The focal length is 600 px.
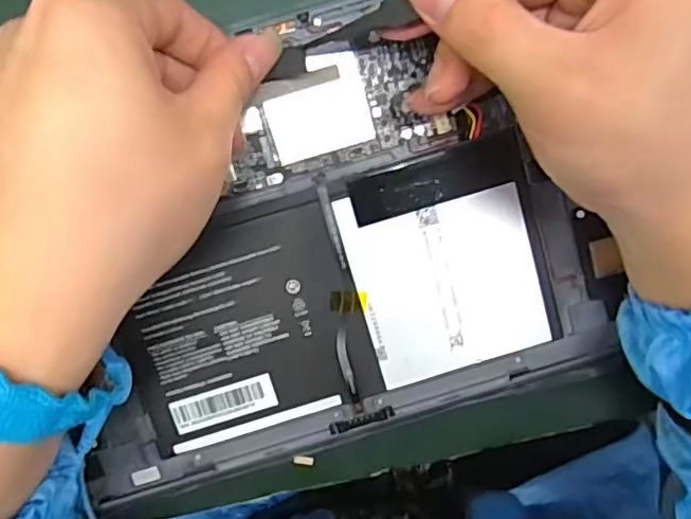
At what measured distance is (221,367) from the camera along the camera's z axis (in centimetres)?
24.6

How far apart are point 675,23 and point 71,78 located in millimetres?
162

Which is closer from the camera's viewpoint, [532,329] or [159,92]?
[159,92]

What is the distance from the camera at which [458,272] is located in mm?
249

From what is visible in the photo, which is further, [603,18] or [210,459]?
[210,459]

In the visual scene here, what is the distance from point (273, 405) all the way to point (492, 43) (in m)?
0.161

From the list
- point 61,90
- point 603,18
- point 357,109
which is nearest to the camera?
point 61,90

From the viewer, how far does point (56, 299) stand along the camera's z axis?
0.152 metres

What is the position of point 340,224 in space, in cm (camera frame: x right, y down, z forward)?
(-0.2, -1.4, 24.0)

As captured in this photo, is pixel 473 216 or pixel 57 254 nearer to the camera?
pixel 57 254

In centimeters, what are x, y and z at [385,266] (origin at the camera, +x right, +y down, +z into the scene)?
(1.6, 0.3, 24.5)

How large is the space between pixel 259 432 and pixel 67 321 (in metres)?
0.118

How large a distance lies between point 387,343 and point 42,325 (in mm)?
139

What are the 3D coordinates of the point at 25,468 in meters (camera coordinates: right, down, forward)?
(-0.100, 0.065, 0.185)

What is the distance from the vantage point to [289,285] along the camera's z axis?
24.3cm

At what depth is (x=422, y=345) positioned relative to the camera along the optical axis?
0.252 meters

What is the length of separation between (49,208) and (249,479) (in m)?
0.181

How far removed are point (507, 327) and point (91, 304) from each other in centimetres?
16.7

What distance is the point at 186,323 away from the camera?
242mm

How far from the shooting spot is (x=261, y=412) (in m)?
0.251

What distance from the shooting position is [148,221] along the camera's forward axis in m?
0.165

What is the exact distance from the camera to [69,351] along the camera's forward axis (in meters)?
0.157

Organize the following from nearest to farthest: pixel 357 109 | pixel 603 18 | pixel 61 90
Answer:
pixel 61 90
pixel 603 18
pixel 357 109
